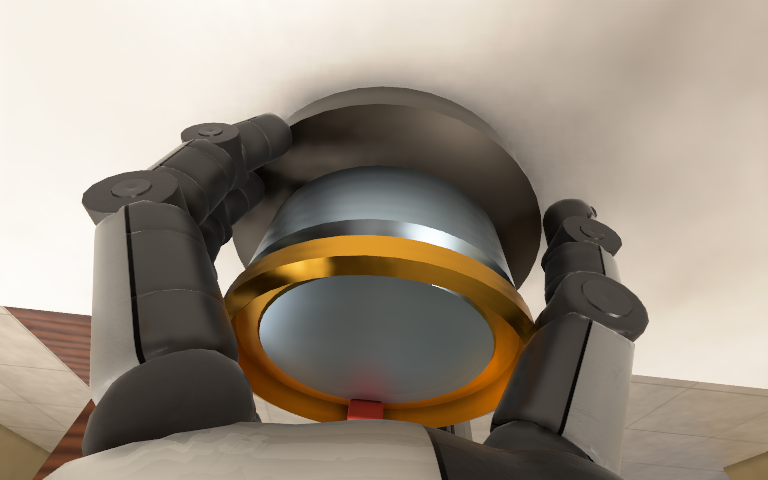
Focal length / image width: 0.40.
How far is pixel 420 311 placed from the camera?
10.5cm

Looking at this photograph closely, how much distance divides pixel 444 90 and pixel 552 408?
117mm

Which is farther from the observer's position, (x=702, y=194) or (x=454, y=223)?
(x=702, y=194)

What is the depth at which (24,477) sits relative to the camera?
3.095 meters

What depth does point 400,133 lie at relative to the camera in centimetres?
11.7

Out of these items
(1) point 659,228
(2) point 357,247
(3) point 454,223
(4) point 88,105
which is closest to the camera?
(2) point 357,247

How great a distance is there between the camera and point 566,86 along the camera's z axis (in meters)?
0.128

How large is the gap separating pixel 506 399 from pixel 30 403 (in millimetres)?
3863

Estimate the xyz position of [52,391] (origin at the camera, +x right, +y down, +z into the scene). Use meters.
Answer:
(-2.386, 1.090, 2.305)

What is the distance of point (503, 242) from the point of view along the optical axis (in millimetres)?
142

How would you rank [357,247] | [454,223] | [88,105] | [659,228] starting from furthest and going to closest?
[659,228], [88,105], [454,223], [357,247]

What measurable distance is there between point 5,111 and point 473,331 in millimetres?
226

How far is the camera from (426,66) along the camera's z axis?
126 millimetres

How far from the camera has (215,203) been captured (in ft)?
0.286

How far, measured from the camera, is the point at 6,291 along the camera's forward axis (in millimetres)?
236

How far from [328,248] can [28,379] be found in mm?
3350

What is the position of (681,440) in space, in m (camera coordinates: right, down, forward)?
(2.120, 1.429, 2.283)

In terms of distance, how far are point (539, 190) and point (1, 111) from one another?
25.5 centimetres

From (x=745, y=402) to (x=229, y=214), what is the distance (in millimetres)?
2962

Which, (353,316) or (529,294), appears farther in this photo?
(529,294)

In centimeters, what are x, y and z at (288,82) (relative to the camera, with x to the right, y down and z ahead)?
(-3.9, -6.5, 13.2)

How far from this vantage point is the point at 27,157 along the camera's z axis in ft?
0.530

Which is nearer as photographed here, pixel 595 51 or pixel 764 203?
pixel 595 51
